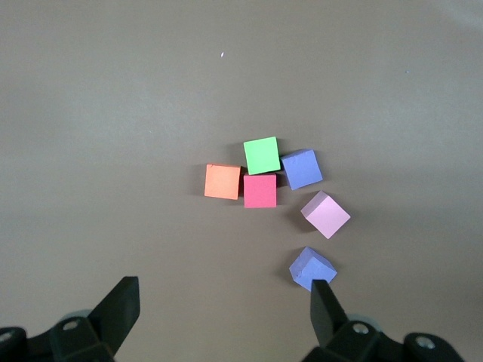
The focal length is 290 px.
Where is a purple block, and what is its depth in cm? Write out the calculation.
Position in the image: (322, 211)
Endpoints: (311, 200), (338, 228)
Apparent size = sqrt((338 - 311)^2 + (228 - 200)^2) = 39 px
Physical size: about 7.5 cm
Distance from the camera = focal length * physical size / apparent size = 290 * 7.5 / 39 = 55.8 cm
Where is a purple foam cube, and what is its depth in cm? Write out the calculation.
Position in the image: (303, 170)
Endpoints: (296, 151), (307, 184)
Apparent size = sqrt((307 - 296)^2 + (184 - 151)^2) = 35 px
Physical size: about 6.4 cm
Distance from the camera = focal length * physical size / apparent size = 290 * 6.4 / 35 = 53.0 cm
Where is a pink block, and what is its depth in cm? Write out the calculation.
Position in the image: (259, 186)
Endpoints: (259, 175), (259, 207)
Apparent size = 207 - 175 = 32 px
Physical size: about 6.1 cm
Distance from the camera = focal length * physical size / apparent size = 290 * 6.1 / 32 = 55.3 cm
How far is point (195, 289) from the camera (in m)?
0.632
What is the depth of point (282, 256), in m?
0.620
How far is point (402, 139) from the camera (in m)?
0.585
